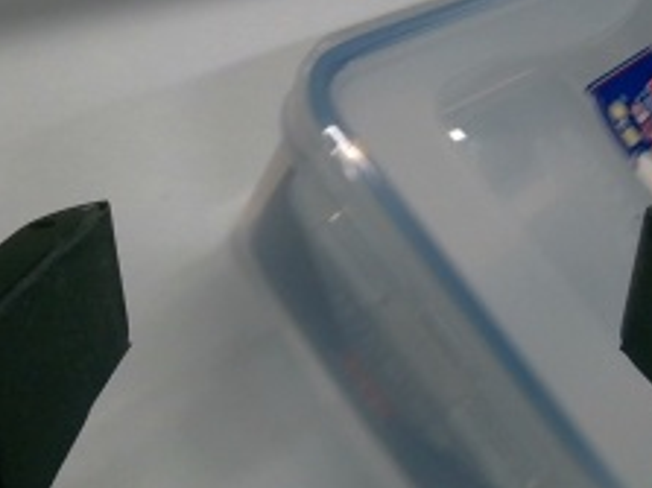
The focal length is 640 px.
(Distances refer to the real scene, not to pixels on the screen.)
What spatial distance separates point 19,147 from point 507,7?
131 mm

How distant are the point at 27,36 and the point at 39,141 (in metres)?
0.036

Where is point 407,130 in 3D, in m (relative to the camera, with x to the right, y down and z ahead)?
(0.017, -0.023, 0.130)

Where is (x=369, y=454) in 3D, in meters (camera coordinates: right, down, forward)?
(0.012, 0.056, 0.169)

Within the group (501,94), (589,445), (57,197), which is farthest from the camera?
(57,197)

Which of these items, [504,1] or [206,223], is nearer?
[504,1]

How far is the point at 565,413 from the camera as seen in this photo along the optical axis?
114mm

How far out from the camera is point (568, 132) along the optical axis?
0.481ft

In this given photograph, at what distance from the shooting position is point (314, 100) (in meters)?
0.124

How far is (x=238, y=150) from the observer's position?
0.646 ft

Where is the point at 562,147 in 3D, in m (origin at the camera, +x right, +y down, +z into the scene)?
(0.054, -0.022, 0.144)

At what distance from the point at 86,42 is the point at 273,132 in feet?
0.204

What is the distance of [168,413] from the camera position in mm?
152

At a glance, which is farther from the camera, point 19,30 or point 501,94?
point 19,30

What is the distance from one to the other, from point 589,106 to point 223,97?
0.360 feet

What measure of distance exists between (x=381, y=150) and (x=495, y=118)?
0.032 m

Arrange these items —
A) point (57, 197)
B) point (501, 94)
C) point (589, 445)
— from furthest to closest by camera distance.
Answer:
1. point (57, 197)
2. point (501, 94)
3. point (589, 445)

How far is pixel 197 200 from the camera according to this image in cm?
18.3

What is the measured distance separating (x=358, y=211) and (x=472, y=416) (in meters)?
0.048

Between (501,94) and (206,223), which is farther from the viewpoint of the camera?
(206,223)

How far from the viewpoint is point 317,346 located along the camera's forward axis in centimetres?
17.4

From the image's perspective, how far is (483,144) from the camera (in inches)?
5.32

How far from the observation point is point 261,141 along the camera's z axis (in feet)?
0.664
